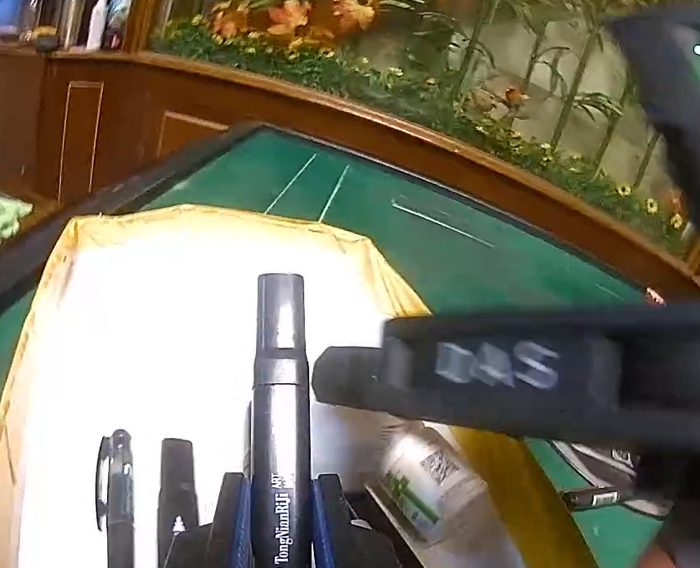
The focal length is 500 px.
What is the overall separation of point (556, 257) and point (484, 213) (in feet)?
0.383

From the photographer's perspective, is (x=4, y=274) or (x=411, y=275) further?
(x=411, y=275)

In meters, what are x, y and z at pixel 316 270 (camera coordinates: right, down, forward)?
(-0.019, -0.008, 0.291)

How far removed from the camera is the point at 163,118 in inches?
51.50

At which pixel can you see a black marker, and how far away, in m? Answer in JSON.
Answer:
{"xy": [280, 448], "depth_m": 0.112}

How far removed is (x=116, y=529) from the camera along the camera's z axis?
135mm

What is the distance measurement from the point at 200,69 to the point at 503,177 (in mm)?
853

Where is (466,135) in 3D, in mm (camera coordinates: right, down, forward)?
(327, -414, 1322)

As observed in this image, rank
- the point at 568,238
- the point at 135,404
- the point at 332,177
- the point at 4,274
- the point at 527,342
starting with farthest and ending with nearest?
the point at 568,238, the point at 332,177, the point at 4,274, the point at 135,404, the point at 527,342

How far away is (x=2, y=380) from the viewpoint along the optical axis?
0.177m

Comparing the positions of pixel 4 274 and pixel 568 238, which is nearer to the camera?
pixel 4 274

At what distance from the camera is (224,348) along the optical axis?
235 mm

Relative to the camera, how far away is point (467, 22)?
121.1 cm

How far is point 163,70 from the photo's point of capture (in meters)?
1.244

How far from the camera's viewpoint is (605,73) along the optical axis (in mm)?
1238

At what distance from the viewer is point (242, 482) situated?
0.106 metres

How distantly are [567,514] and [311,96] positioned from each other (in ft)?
4.078

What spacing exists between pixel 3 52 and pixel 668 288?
207.1cm

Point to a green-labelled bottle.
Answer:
(436, 480)

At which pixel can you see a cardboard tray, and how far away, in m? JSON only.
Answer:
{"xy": [15, 382], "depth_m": 0.138}

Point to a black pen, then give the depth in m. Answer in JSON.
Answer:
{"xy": [118, 505], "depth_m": 0.143}
